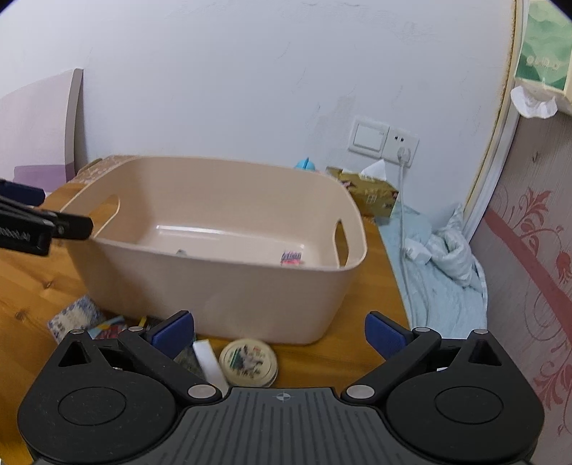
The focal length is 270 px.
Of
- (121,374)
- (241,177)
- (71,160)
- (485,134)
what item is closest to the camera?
(121,374)

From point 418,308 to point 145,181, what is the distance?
49.1 centimetres

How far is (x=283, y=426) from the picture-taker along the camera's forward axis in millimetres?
44

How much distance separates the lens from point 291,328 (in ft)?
0.762

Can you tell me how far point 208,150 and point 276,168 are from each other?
386 millimetres

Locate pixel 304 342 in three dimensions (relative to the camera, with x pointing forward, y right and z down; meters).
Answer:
(0.252, 0.019, 0.109)

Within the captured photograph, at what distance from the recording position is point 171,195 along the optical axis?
37.4cm

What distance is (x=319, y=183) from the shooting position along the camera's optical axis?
1.165ft

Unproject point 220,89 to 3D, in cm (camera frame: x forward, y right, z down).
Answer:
(57.6, -15.7, -35.1)

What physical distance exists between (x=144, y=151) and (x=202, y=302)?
2.101 ft

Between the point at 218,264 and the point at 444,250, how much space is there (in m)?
0.548

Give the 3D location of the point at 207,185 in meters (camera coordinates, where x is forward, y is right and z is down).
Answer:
(0.367, -0.110, -0.068)

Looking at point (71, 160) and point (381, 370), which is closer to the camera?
point (381, 370)

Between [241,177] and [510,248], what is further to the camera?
[510,248]

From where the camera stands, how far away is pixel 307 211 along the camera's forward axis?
37.7 centimetres

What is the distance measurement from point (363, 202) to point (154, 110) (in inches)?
22.67

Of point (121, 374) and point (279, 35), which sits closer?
point (121, 374)

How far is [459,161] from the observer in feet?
2.001

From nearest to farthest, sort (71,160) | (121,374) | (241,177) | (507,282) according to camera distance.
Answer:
1. (121,374)
2. (241,177)
3. (507,282)
4. (71,160)

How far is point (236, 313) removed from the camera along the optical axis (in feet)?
0.711

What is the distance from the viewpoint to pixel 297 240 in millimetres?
397

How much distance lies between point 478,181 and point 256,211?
64.7 cm

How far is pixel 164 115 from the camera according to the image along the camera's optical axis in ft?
2.009
